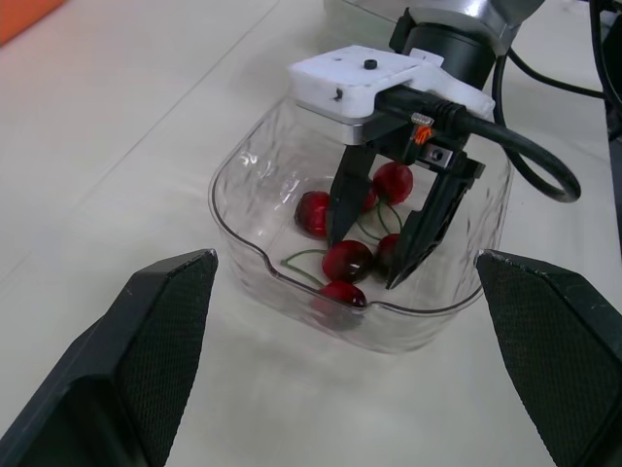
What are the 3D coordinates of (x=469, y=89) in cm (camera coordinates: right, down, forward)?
(7.2, -6.6, 17.6)

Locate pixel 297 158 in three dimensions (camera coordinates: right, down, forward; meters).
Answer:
(-0.012, -0.057, 0.298)

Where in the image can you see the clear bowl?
(230, 208)

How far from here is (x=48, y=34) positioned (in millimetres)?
406

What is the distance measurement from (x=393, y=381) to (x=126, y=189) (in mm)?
233

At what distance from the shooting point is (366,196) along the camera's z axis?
10.25 inches

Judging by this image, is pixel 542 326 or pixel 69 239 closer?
pixel 542 326

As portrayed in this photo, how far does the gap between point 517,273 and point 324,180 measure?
0.752 feet

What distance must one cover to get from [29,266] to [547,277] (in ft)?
0.944

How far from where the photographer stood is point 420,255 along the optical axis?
0.694 feet

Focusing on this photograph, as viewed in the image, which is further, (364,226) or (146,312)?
(364,226)

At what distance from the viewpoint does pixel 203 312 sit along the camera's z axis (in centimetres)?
9.0

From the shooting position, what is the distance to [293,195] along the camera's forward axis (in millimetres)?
294

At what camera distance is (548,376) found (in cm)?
7.2

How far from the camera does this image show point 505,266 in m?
0.088

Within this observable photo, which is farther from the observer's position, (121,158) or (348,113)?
(121,158)

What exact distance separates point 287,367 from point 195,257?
15.3cm

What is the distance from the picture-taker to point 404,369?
0.737ft
